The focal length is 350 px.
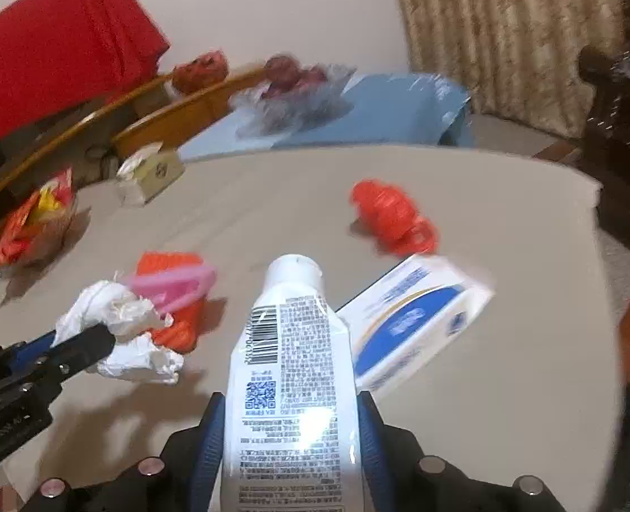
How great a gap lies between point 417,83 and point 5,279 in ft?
3.739

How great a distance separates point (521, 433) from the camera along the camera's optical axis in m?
0.157

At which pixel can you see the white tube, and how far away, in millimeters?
[291,407], 105 millimeters

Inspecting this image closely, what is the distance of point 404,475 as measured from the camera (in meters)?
0.070

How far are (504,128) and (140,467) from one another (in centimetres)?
221.5

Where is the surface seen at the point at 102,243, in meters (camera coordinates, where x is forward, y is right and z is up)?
(0.508, -0.358, 0.034)

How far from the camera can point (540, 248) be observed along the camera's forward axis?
26.8 centimetres

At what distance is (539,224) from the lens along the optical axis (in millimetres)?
291

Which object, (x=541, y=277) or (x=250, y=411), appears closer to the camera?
(x=250, y=411)

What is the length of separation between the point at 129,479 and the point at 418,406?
172mm

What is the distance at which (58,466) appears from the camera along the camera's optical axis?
0.636ft

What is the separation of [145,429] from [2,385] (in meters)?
0.147

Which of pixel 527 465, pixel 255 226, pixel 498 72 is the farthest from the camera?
pixel 498 72

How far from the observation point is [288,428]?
10.0cm

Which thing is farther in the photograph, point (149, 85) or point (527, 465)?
point (149, 85)

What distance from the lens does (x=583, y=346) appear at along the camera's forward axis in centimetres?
18.6

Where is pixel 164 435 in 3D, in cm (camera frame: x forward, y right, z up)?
(20.9, -10.9, -12.7)

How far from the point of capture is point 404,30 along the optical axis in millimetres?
2075
